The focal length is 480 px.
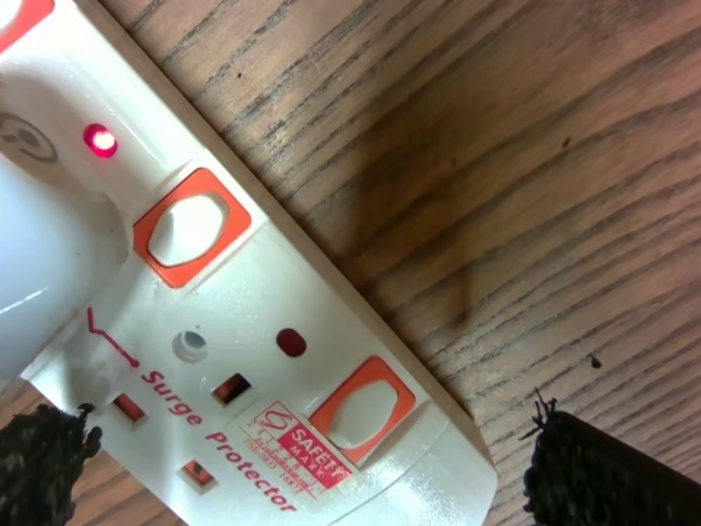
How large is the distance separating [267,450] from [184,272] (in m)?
0.044

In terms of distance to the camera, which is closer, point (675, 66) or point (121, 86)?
point (121, 86)

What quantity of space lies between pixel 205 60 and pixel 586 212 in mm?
96

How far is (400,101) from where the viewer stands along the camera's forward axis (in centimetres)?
10.9

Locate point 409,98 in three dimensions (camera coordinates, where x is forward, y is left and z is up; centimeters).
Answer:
(10.9, -1.3, 3.7)

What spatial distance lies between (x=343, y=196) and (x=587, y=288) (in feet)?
0.214

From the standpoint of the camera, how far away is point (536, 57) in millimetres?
107

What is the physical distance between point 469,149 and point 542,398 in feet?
0.229

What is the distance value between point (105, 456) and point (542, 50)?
6.25 inches

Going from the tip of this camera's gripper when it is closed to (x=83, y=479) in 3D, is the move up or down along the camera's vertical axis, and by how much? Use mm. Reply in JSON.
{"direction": "down", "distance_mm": 32}

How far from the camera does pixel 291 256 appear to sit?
0.326ft

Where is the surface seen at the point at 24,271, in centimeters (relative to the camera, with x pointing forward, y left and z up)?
(6.1, 4.5, -0.1)

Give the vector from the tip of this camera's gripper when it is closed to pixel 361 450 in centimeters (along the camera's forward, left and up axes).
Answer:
(1.1, -1.0, -0.7)

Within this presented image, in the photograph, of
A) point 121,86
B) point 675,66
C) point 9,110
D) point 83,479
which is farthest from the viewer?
point 83,479

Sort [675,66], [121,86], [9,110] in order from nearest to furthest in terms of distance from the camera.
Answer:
[9,110] → [121,86] → [675,66]

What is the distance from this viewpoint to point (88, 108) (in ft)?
0.280

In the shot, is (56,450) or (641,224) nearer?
(56,450)

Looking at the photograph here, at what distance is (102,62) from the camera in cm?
8.6

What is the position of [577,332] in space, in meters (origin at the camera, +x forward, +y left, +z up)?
(0.126, -0.058, -0.018)

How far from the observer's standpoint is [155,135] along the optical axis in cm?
9.0

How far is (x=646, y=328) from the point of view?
126 mm

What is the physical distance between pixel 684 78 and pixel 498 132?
41 mm

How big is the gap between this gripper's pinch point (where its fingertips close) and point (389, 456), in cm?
2.2

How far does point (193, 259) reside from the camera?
0.306ft

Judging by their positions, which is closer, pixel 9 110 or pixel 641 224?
pixel 9 110

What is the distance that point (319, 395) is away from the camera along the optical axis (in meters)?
0.103

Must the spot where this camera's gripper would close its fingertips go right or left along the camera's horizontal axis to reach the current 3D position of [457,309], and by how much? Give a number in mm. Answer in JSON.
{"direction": "right", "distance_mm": 35}
